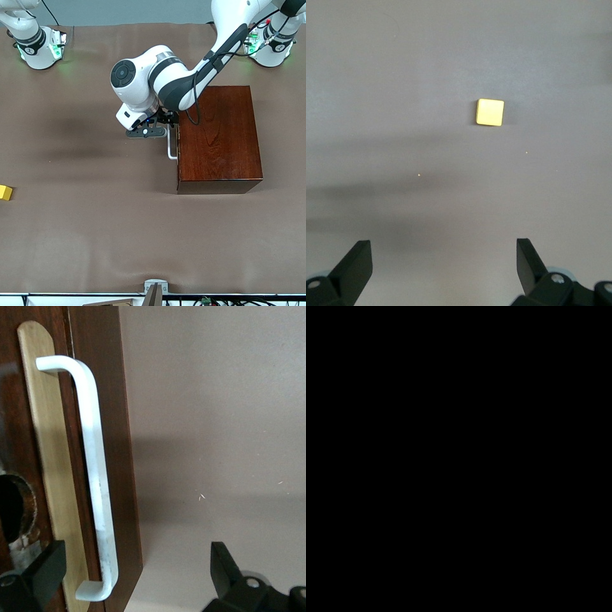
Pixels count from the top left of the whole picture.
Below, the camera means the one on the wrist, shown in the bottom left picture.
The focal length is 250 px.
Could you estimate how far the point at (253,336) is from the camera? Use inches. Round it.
approximately 10 in

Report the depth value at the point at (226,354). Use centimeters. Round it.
approximately 26 cm

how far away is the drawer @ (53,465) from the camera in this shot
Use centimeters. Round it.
approximately 16 cm

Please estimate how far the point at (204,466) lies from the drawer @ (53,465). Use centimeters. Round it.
approximately 18 cm

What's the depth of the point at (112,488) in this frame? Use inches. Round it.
approximately 10 in

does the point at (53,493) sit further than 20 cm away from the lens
nope

